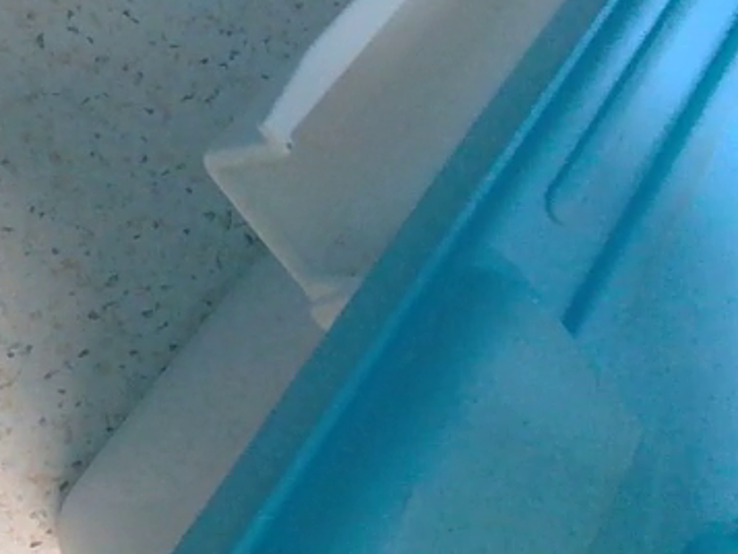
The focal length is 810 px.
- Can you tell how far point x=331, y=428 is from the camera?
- 71 mm
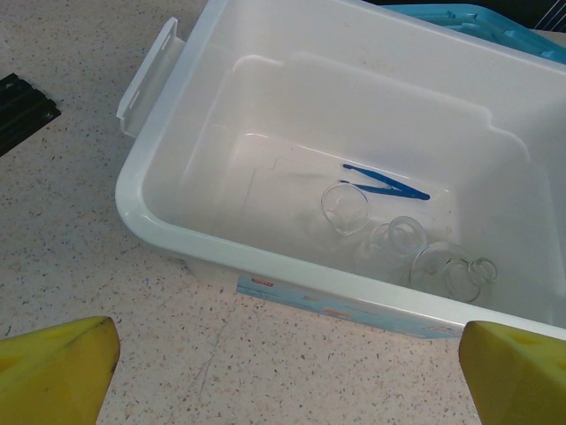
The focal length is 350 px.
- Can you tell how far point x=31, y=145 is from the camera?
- 355 mm
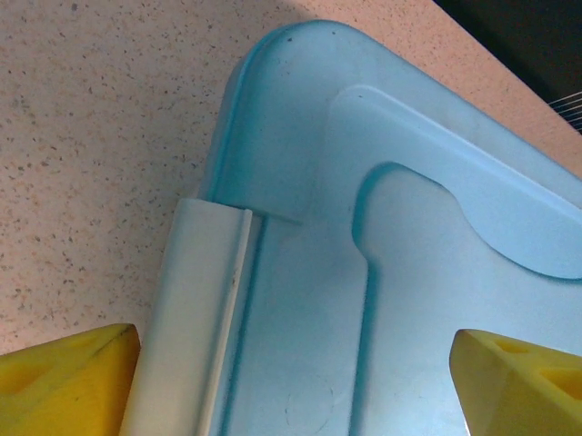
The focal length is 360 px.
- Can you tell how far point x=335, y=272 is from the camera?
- 119 mm
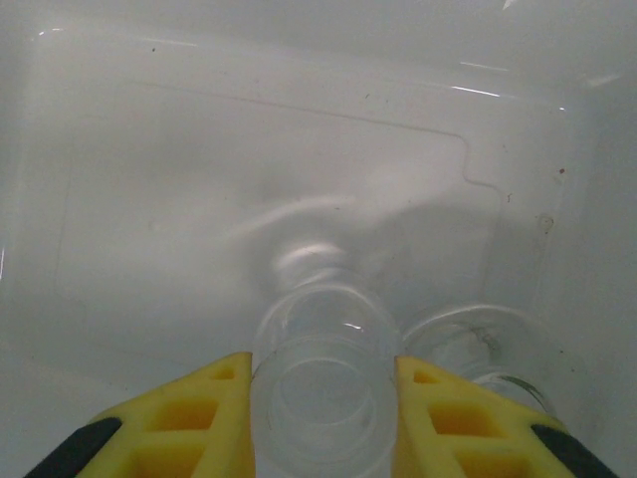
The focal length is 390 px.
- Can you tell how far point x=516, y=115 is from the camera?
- 173 mm
